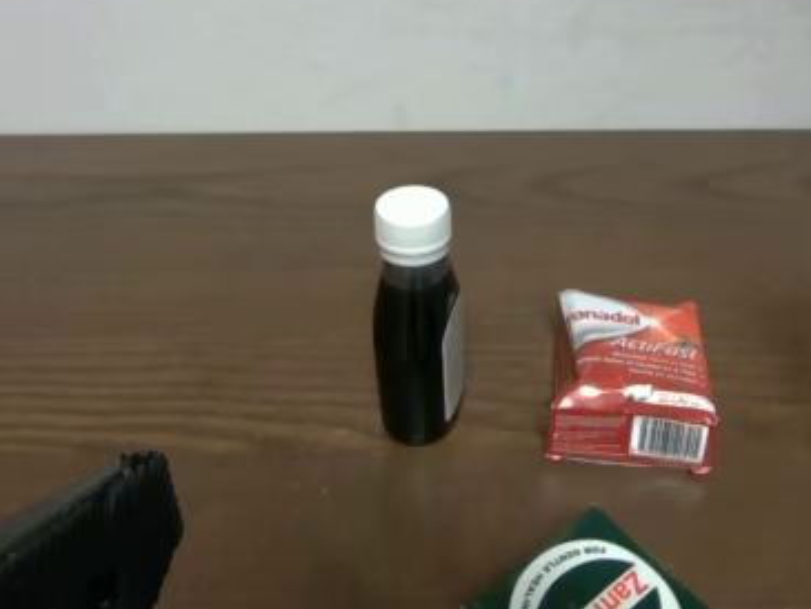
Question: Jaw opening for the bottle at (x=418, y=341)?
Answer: approx. 3.6 centimetres

